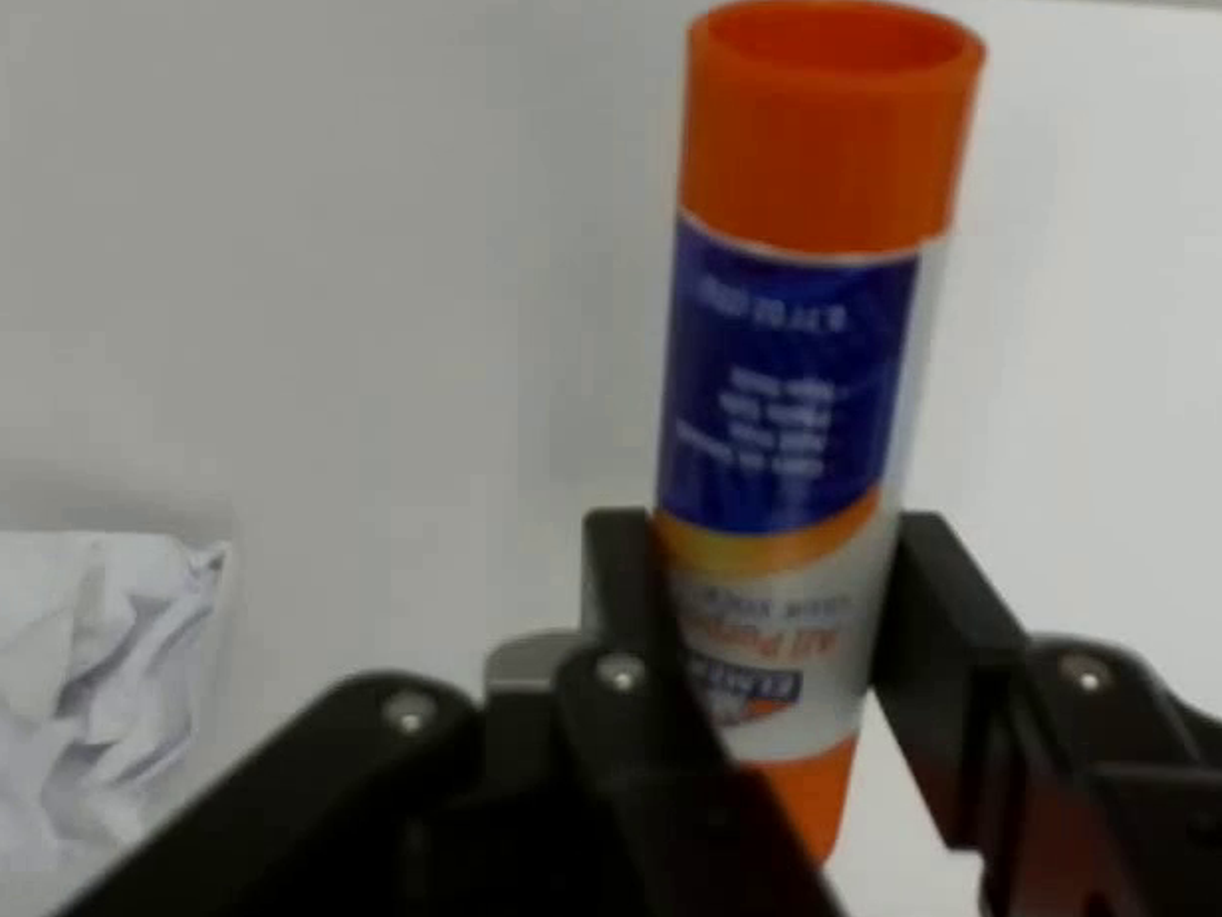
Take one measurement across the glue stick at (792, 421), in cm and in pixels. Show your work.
Actual size ≈ 2.5 cm
Edges: (662, 397), (909, 443)
Size in pixels = √((909 - 662)² + (443 - 397)²) = 251 px
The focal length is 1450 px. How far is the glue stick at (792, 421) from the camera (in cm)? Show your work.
Distance = focal length · actual size / size in pixels = 1450 · 2.5 / 251 = 14.4 cm
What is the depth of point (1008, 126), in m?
0.224
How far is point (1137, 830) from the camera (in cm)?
9.8
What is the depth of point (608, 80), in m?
0.216
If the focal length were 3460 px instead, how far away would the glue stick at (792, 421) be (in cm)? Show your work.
Distance = focal length · actual size / size in pixels = 3460 · 2.5 / 251 = 34.5 cm
